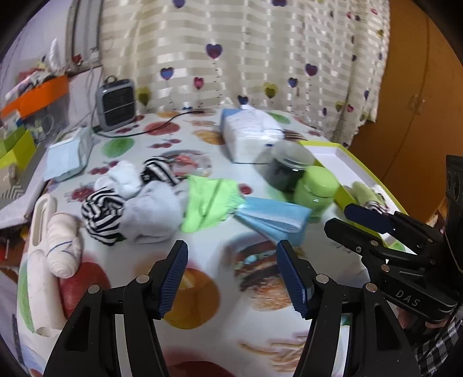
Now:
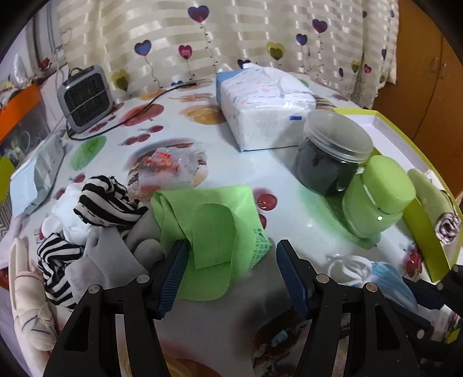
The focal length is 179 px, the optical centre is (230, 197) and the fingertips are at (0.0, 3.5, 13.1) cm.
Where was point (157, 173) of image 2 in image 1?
[184, 166]
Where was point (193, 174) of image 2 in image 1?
[205, 170]
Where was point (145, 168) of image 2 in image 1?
[176, 162]
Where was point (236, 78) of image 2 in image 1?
[236, 116]
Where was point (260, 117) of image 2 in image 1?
[247, 143]
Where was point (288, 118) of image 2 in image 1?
[264, 145]
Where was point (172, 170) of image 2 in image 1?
[193, 165]
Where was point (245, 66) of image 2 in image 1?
[243, 107]
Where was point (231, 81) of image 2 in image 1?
[232, 118]
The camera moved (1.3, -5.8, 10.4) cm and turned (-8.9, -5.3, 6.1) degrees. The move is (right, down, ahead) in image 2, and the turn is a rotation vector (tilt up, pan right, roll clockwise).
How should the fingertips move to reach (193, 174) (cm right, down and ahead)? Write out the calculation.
Match in image 1: (205, 170)
Lens distortion: small
Corrected for the turn = (205, 170) rotated by (8.9, 5.3, -6.1) degrees = (217, 143)
Parallax in y = 143 − 174 = -31 px
Pixels from centre = 143 − 197 = -54 px
Depth = (focal length × move down − pixels from centre × move ahead) ÷ parallax = (179 × (-5.8) − (-54) × 10.4) ÷ (-31) = (-1038.2 − (-561.6)) ÷ (-31) = -476.6 ÷ (-31) = 15.4 cm
Right of the camera = (x − centre x) × depth ÷ focal length = (193 − 230) × 15.4 ÷ 179 = -3.2 cm
Down from the camera = (y − centre y) × depth ÷ focal length = (174 − 197) × 15.4 ÷ 179 = -2.0 cm
From the fingertips = (right, down, depth) − fingertips = (-3.2, -2.0, 15.4) − (0.0, 3.5, 13.1) = (-3.2, -5.5, 2.3) cm
Between the fingers? no
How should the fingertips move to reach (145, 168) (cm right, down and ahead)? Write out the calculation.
Match in image 1: (176, 162)
Lens distortion: too large to triangulate
Depth by eye ≈ 14.1 cm
Right of the camera ≈ -7.4 cm
Down from the camera ≈ -2.5 cm
From the fingertips = (right, down, depth) − fingertips = (-7.4, -2.5, 14.1) − (0.0, 3.5, 13.1) = (-7.4, -6.0, 1.0) cm
Between the fingers? no
